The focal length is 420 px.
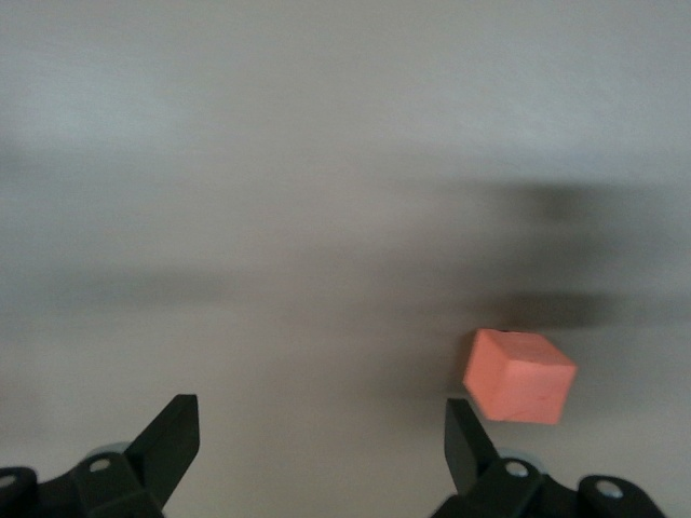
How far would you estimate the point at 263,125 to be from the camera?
32.5 cm

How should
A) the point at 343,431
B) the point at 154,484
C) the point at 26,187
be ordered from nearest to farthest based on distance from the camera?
the point at 154,484 < the point at 26,187 < the point at 343,431

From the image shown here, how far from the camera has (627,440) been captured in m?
0.44

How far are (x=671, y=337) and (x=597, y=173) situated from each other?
0.628 ft

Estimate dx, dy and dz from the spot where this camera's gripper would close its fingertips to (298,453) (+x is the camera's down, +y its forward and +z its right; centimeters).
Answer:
(12.6, 24.7, -3.9)

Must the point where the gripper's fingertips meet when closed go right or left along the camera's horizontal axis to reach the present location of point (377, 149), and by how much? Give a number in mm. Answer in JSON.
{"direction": "right", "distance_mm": 33}

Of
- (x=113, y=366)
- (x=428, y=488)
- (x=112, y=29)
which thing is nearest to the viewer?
(x=112, y=29)

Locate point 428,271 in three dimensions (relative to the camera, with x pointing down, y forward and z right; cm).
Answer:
(0.7, 37.0, 7.0)

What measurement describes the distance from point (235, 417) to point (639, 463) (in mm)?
432

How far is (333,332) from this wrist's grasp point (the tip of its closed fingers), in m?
0.21

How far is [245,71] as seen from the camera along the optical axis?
1.028 feet

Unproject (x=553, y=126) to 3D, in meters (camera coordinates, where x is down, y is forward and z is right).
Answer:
(-0.114, 0.345, 0.170)

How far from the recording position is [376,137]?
1.098 feet

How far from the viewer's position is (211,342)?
371 mm

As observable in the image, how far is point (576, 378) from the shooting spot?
0.41 meters

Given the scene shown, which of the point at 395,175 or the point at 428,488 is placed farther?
the point at 428,488

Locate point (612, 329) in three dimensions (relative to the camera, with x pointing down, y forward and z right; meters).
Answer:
(0.064, 0.403, 0.256)

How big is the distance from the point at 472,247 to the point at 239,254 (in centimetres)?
20.1

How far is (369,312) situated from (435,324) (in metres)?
0.06

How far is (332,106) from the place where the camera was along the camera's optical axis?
0.33 meters

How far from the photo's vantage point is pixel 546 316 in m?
0.39

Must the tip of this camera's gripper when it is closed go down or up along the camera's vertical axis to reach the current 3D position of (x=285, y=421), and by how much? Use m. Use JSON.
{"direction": "down", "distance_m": 0.089}

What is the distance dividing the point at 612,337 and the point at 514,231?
155 mm

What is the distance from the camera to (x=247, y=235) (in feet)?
1.14

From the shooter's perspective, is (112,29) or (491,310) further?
(491,310)

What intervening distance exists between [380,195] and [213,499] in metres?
0.34

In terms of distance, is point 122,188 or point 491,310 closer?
point 122,188
